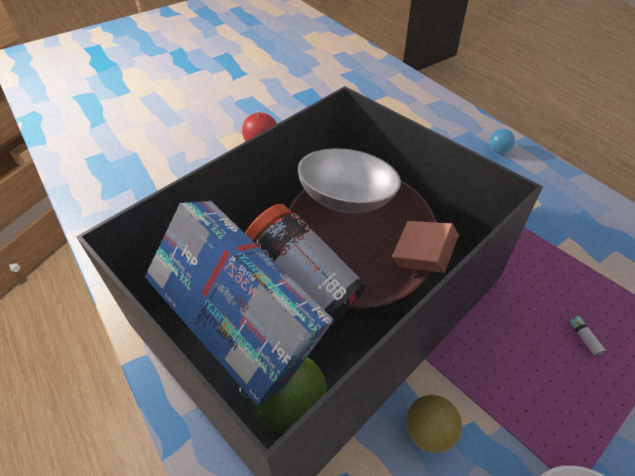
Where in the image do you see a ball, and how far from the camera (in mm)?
[502,140], 790 mm

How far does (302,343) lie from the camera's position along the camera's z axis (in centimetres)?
38.5

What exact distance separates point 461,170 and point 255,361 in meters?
0.347

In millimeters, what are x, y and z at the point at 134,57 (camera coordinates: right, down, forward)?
(-425, -419, 1074)

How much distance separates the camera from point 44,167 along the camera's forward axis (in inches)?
32.08

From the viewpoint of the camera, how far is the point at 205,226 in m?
0.429

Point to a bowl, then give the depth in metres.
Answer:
(348, 180), 0.612 metres

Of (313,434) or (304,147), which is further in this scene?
(304,147)

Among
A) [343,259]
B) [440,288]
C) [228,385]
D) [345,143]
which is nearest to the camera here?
[440,288]

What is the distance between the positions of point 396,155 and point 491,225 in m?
0.160

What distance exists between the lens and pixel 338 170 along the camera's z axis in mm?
614

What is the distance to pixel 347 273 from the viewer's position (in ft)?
1.591

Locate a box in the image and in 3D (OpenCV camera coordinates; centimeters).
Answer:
(425,246), at (12.6, 1.0, 53.8)

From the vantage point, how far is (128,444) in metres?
1.186

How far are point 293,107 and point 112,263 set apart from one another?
53.3 centimetres

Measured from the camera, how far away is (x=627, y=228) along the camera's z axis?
27.54 inches

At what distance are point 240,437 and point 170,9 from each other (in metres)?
1.214

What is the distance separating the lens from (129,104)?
94.4cm

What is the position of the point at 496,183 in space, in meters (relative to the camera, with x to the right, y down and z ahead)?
(0.212, -0.065, 0.549)

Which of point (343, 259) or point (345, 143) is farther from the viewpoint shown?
point (345, 143)
